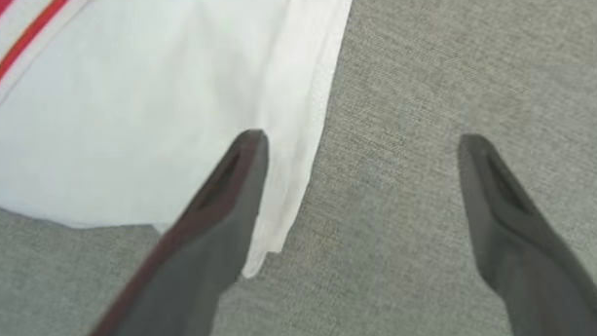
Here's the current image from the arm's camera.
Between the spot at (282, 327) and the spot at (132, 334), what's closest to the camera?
spot at (132, 334)
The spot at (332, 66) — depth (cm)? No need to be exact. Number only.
17
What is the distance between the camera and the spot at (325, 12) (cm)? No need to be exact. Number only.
16
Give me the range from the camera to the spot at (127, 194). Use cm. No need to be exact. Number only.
17
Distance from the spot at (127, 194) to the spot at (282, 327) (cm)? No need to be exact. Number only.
7
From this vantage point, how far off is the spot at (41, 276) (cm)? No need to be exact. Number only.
18
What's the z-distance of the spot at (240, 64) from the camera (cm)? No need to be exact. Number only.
16
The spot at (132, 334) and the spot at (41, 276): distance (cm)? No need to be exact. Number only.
13
